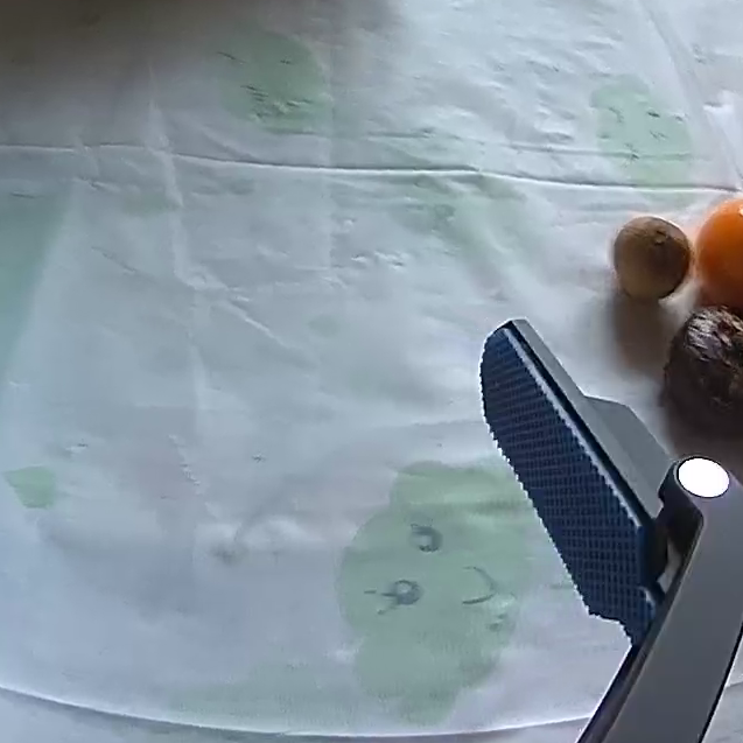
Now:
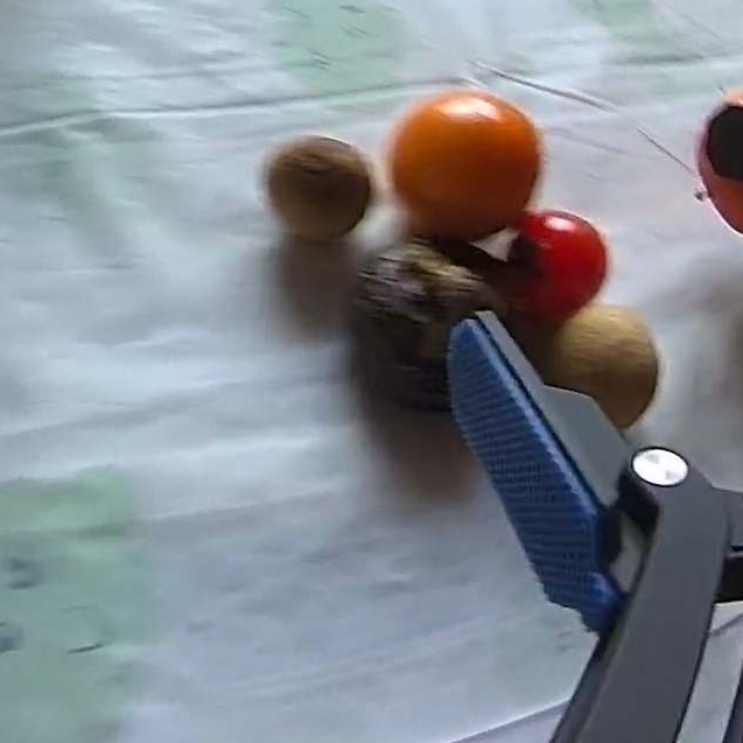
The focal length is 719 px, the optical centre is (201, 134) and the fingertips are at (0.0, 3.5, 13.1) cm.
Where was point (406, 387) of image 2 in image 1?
[712, 413]
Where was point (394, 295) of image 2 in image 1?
[713, 345]
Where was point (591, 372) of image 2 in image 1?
out of view
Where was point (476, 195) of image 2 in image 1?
out of view
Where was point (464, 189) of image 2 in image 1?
out of view
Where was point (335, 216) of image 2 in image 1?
[661, 282]
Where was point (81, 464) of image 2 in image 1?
[477, 453]
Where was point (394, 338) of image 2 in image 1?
[710, 378]
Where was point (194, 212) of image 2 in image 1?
[551, 264]
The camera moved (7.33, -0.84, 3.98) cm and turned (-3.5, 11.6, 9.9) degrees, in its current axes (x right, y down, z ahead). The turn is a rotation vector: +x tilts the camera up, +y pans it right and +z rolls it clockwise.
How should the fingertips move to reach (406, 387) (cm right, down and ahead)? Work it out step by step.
In image 1: (712, 413)
Lens distortion: too large to triangulate
Depth by eye ≈ 13.5 cm
Right of the camera ≈ 4.2 cm
Down from the camera ≈ 5.1 cm
Offset = (right, down, depth) − fingertips = (4.2, 5.1, 13.5) − (0.0, 3.5, 13.1) = (4.2, 1.6, 0.4) cm
Between the fingers? maybe
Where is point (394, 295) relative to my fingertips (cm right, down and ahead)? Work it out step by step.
In image 1: (713, 345)
Lens distortion: too large to triangulate
Depth by eye ≈ 14.3 cm
Right of the camera ≈ 4.0 cm
Down from the camera ≈ 3.3 cm
Offset = (right, down, depth) − fingertips = (4.0, 3.3, 14.3) − (0.0, 3.5, 13.1) = (4.0, -0.2, 1.2) cm
Between the fingers? maybe
